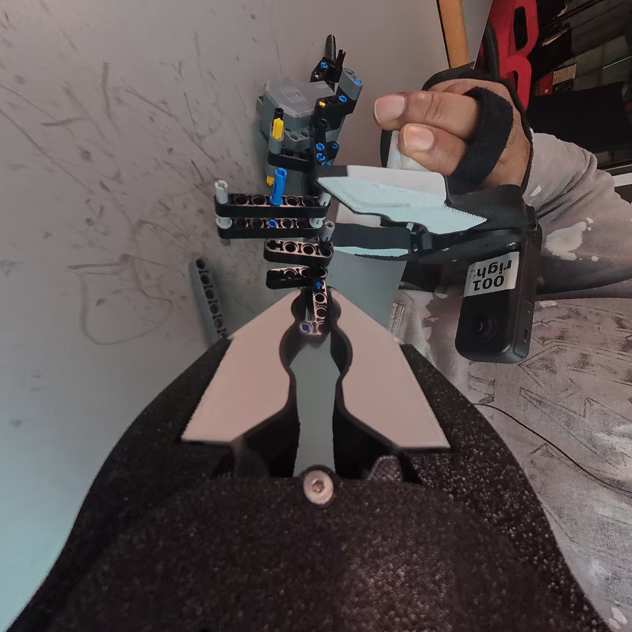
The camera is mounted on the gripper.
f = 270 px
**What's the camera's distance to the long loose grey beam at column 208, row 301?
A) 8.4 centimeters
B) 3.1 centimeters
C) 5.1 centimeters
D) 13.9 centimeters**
D

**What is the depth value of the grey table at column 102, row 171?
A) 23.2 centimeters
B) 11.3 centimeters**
B

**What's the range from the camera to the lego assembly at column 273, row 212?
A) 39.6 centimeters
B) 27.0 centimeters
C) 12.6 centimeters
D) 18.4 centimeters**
C

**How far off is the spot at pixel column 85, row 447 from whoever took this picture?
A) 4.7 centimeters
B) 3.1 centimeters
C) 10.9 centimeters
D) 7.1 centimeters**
C

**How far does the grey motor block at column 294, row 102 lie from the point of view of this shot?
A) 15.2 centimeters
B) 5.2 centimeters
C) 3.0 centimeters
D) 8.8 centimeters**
A

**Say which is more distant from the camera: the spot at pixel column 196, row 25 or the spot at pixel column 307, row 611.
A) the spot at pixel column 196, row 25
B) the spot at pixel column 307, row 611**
A

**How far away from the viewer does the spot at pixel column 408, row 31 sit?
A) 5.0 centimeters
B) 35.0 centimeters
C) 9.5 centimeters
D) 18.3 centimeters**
B

